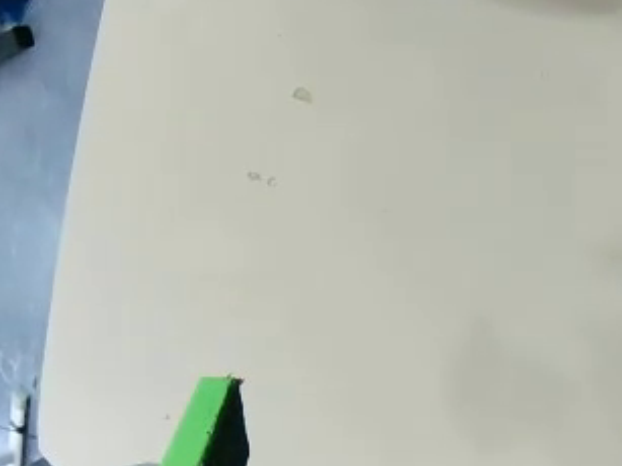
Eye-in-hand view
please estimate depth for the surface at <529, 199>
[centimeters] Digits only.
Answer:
34.5
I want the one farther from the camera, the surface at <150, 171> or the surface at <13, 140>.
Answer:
surface at <13, 140>
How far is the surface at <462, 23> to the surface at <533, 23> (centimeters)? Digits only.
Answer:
3.8
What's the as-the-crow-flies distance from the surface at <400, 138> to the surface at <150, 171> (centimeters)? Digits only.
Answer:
18.7
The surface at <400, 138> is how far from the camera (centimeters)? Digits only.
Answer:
38.0
